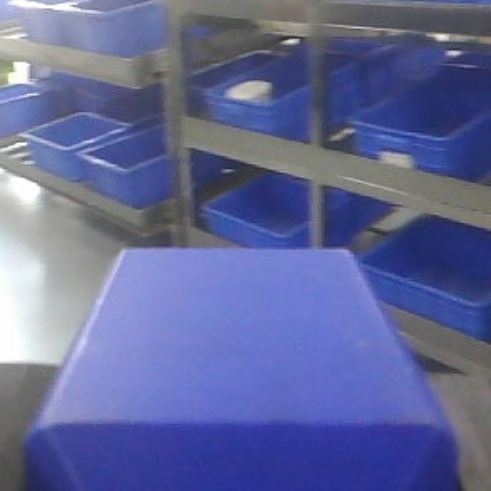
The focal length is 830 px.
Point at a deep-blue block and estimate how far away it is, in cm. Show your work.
Position in the image: (242, 444)
Edge pixels: (27, 468), (454, 468)
Size in the image = 454 - 27 = 427 px
Physical size: about 4.1 cm
Depth = focal length * physical size / size in the image = 830 * 4.1 / 427 = 8.0 cm
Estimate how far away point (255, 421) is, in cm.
7.9
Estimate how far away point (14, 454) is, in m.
0.090
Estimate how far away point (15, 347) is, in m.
2.666
